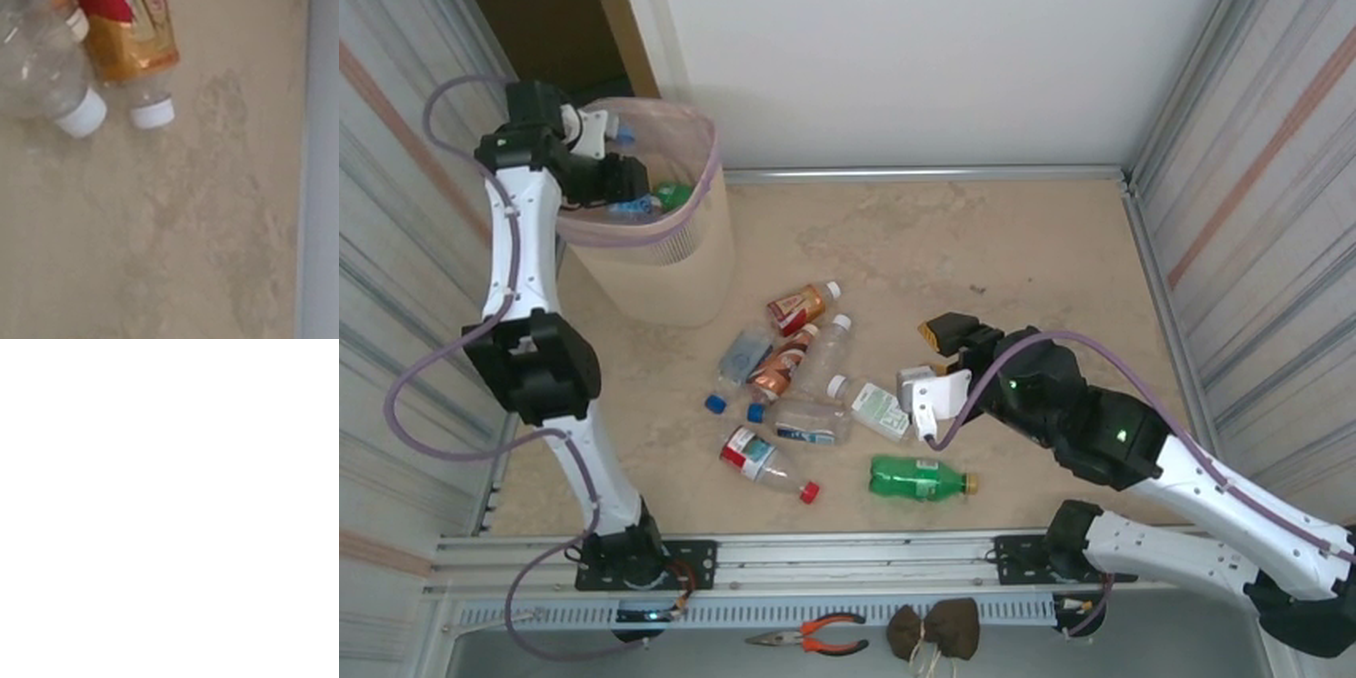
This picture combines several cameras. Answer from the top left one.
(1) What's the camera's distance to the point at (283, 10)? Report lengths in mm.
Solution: 687 mm.
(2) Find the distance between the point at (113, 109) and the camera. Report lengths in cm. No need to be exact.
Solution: Approximately 48 cm.
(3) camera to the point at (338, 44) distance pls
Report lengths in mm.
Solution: Roughly 818 mm.
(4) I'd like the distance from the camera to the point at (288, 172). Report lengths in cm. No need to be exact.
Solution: Estimated at 69 cm.
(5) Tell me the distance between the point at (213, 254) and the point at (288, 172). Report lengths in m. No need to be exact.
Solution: Roughly 0.16 m in a straight line.
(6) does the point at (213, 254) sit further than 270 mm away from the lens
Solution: yes
